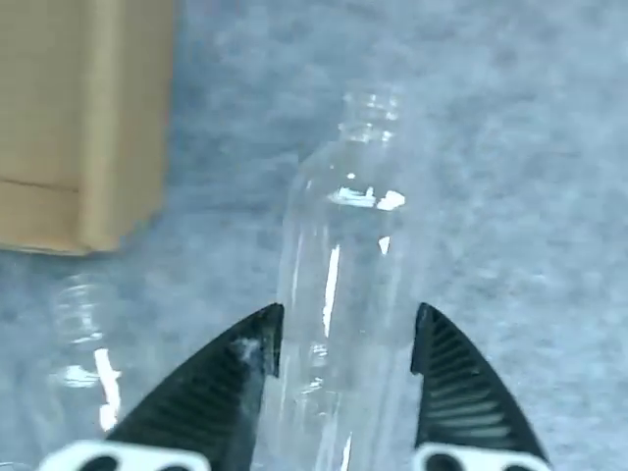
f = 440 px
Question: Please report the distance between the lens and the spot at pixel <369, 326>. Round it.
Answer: Roughly 14 centimeters.

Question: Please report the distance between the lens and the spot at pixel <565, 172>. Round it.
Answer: Roughly 14 centimeters.

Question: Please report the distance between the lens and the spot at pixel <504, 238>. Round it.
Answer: Roughly 14 centimeters.

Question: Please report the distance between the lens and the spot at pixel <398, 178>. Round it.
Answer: Roughly 14 centimeters.

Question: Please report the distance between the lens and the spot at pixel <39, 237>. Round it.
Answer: Roughly 10 centimeters.

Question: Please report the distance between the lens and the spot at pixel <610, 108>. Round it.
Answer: Roughly 13 centimeters.

